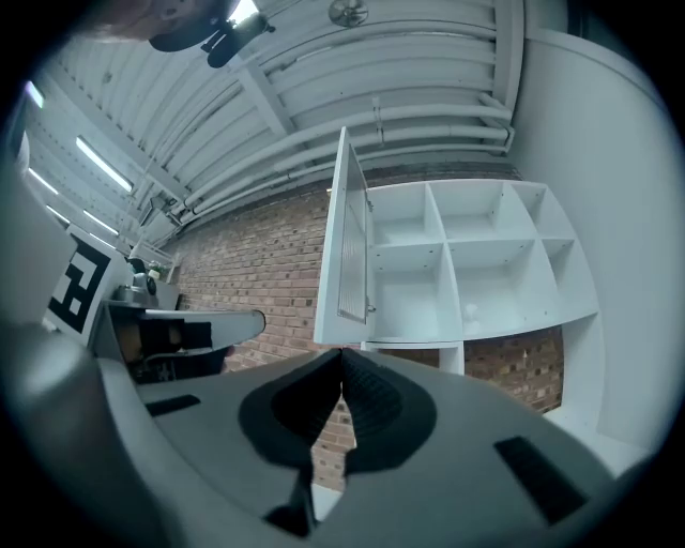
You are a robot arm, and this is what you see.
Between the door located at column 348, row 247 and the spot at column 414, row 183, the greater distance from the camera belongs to the spot at column 414, row 183.
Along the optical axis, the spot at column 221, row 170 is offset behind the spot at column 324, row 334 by 50.0 inches.
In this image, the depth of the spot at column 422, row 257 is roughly 23.3 inches.
